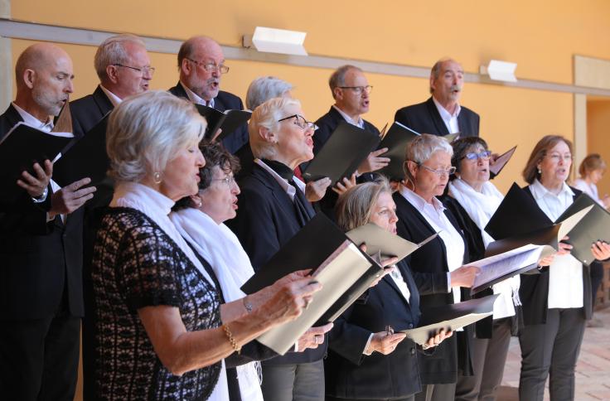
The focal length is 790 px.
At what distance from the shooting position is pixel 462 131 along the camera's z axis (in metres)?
5.32

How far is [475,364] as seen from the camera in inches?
157

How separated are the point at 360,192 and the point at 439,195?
96cm

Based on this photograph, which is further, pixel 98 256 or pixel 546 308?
pixel 546 308

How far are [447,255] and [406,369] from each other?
835 millimetres

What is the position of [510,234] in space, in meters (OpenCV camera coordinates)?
(1.01, 0.16, 3.88)

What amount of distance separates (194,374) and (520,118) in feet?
24.6

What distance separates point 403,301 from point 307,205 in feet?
1.77

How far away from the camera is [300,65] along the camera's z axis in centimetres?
655

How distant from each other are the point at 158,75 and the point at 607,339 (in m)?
4.74

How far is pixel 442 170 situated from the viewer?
3.78m

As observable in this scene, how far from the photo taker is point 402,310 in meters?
3.08

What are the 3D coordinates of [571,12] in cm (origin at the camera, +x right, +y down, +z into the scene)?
(315, -222, 933)

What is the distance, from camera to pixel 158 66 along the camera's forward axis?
5547 mm

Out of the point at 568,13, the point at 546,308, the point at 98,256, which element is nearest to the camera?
the point at 98,256

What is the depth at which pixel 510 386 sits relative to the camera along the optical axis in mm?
5465

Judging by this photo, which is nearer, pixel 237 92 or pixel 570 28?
pixel 237 92

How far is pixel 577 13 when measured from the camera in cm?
940

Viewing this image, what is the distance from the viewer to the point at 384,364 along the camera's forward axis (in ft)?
9.89

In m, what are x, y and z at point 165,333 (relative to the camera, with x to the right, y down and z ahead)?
(-0.29, 0.28, 1.65)

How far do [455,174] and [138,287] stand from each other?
298cm

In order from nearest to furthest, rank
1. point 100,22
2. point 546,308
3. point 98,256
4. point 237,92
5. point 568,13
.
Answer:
point 98,256, point 546,308, point 100,22, point 237,92, point 568,13

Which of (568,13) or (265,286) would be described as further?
(568,13)
